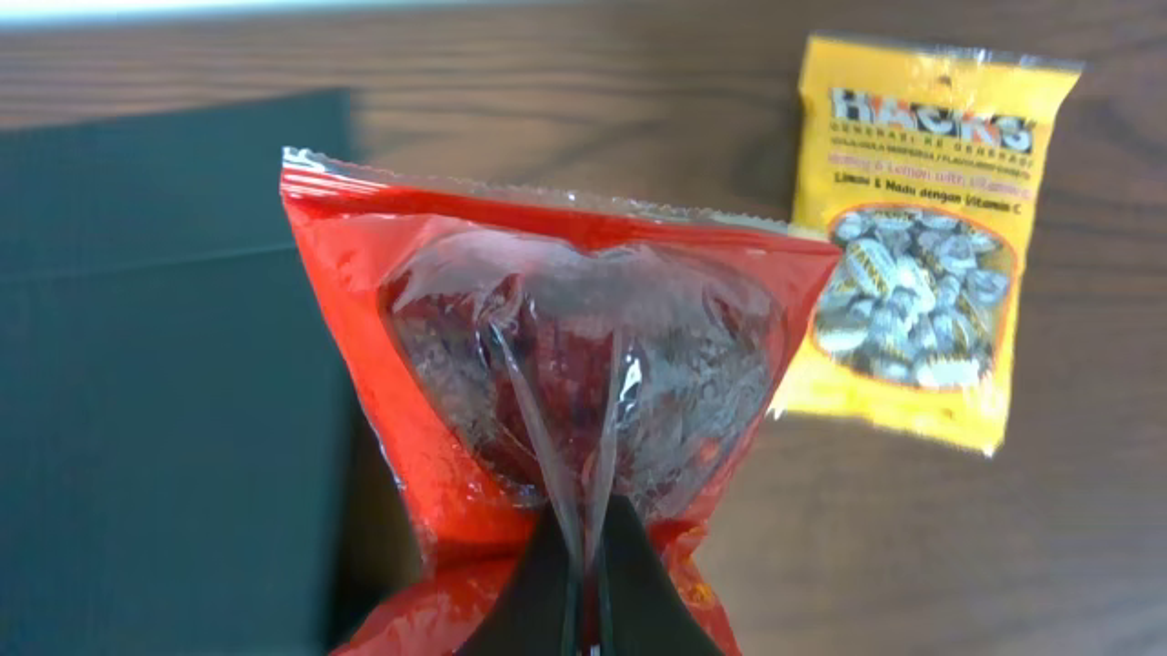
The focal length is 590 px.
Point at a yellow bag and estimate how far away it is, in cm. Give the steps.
Pixel: (930, 117)
Edge pixels: (869, 419), (946, 48)
Span in pixels = sqrt((946 - 869)^2 + (419 - 48)^2) = 379 px
Actual span ≈ 16.9 cm
Depth = focal length * actual span / span in pixels = 590 * 16.9 / 379 = 26.3 cm
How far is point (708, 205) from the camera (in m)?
0.28
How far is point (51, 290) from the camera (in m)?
0.29
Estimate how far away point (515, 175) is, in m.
0.29
